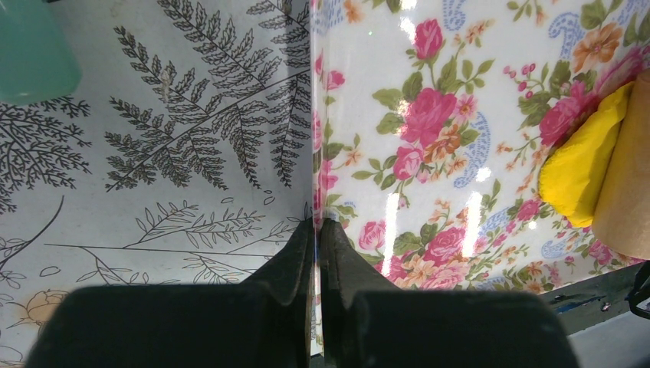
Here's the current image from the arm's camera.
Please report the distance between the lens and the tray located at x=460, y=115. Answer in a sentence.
The depth of the tray located at x=460, y=115 is 14.2cm.
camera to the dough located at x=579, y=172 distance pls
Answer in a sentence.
The estimated depth of the dough located at x=579, y=172 from the camera is 17.9cm.
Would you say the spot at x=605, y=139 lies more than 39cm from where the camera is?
Nope
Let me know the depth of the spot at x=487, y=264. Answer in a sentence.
In camera coordinates, the spot at x=487, y=264 has a depth of 21.3cm.
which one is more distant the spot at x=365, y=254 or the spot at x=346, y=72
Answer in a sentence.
Out of the spot at x=365, y=254 and the spot at x=346, y=72, the one further from the camera is the spot at x=365, y=254.
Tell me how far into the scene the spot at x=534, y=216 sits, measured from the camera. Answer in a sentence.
From where the picture was taken, the spot at x=534, y=216 is about 20.0cm away.
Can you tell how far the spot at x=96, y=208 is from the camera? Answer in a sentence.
Looking through the camera, the spot at x=96, y=208 is about 11.8cm away.
